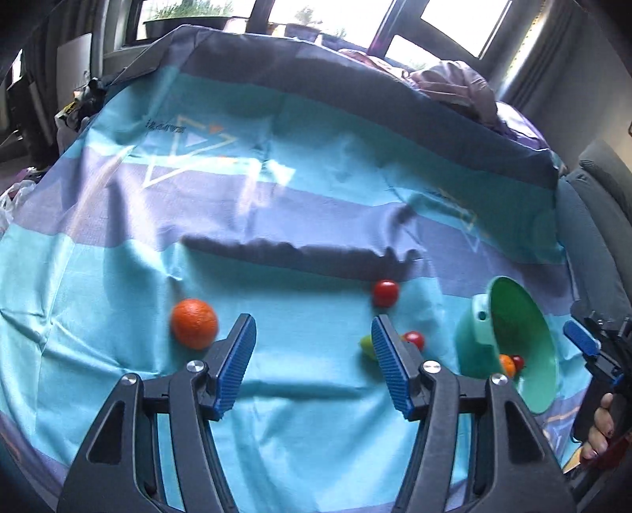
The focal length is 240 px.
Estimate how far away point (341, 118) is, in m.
0.445
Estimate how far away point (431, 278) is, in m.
0.274
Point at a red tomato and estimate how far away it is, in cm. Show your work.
Location: (385, 291)
Edge pixels: (385, 279), (385, 307)
Size in pixels = 307 - 279 = 28 px
Real size ≈ 3.1 cm
Depth = focal length * real size / size in pixels = 240 * 3.1 / 28 = 26.6 cm
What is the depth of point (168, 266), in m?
0.188
